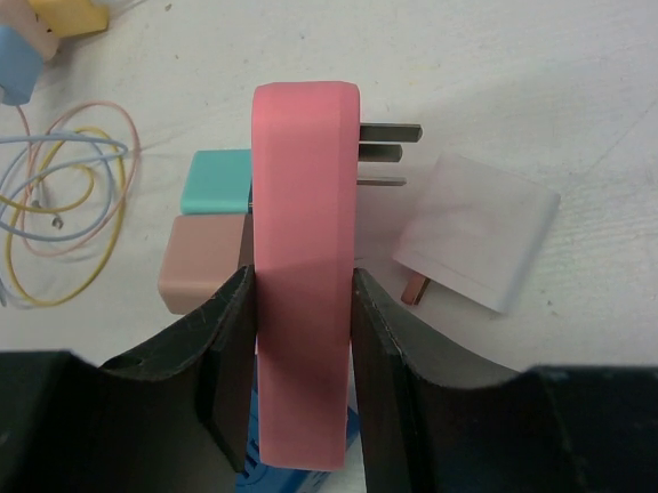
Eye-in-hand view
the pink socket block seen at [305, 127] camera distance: 4.8 in
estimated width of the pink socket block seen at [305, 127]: 1.1 in
